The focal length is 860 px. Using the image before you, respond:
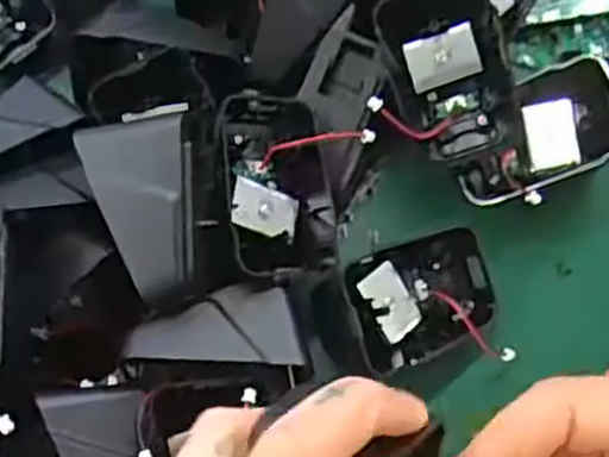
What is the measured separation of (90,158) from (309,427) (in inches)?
5.71

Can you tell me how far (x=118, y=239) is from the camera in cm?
29.4

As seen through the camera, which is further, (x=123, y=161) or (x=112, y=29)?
(x=112, y=29)

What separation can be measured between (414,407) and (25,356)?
0.167 m

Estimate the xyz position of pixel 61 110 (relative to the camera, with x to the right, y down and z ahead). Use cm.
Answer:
(-9.3, -4.5, 33.0)

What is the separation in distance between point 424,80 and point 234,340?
0.133m

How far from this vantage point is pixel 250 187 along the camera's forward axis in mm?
331

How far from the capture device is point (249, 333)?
301 mm

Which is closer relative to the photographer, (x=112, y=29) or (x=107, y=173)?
(x=107, y=173)

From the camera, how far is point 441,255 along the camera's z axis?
33.9 centimetres

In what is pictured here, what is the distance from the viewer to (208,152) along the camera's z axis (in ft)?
1.042

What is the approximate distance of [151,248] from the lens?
0.967 feet

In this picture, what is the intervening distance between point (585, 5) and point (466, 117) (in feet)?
0.297

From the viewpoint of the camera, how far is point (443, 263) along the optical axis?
1.119 feet

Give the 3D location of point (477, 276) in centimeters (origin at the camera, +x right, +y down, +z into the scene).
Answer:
(6.8, 1.9, 34.6)

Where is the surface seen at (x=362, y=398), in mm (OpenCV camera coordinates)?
(13, 39, 199)

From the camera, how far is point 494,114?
34.7cm

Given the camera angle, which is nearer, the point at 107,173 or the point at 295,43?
the point at 107,173

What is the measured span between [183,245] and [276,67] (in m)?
0.092

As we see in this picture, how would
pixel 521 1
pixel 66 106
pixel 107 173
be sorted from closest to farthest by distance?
pixel 107 173 < pixel 66 106 < pixel 521 1

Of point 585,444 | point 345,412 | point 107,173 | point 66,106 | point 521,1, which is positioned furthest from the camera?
point 521,1

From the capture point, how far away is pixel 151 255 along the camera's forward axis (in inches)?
11.60
